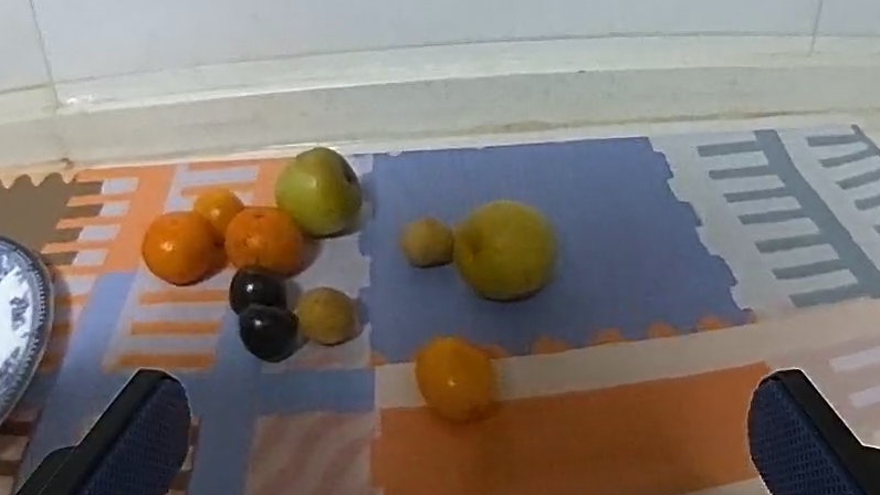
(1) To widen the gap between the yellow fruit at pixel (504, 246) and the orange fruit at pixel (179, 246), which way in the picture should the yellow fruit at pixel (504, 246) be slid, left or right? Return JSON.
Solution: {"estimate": "right"}
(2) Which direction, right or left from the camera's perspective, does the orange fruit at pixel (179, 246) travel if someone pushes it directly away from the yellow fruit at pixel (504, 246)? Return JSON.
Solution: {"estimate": "left"}
